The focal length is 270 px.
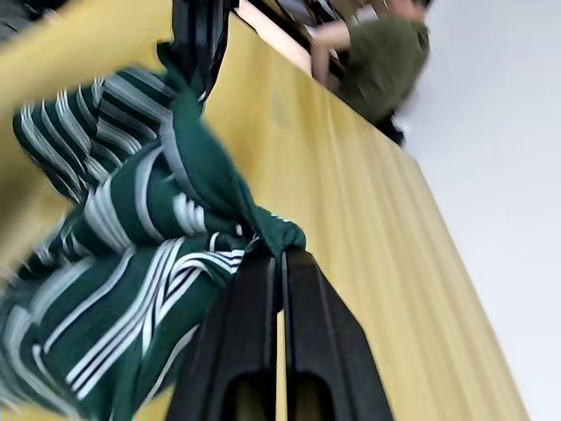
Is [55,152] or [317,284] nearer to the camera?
[317,284]

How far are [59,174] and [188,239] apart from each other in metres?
0.15

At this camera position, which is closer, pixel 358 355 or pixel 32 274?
pixel 358 355

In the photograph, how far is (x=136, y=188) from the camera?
0.416ft

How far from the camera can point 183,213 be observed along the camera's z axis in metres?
0.12

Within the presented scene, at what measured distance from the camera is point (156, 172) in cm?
12.8

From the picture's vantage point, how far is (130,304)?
0.384 feet

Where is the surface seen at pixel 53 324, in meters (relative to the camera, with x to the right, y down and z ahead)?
(-0.102, 0.045, 0.119)

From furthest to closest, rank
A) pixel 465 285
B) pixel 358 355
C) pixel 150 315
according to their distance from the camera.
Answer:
pixel 465 285, pixel 150 315, pixel 358 355

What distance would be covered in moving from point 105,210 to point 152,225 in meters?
0.03

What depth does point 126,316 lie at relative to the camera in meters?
0.12

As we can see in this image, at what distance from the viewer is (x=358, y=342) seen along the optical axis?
0.197 ft

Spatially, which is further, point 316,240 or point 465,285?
point 465,285

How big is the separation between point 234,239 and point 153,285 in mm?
44

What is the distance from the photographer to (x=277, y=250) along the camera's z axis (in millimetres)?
86

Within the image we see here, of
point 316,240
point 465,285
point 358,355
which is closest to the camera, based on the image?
point 358,355

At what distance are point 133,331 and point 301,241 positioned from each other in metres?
0.08

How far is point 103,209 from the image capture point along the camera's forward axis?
0.13m

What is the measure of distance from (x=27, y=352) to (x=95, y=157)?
135 millimetres

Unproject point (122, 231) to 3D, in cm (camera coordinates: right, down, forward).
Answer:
(-7.8, 0.3, 13.0)

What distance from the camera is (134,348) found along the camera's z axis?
0.11 m

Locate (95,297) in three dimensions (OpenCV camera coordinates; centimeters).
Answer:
(-8.4, 3.3, 12.1)

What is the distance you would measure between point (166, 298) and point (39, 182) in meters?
0.24
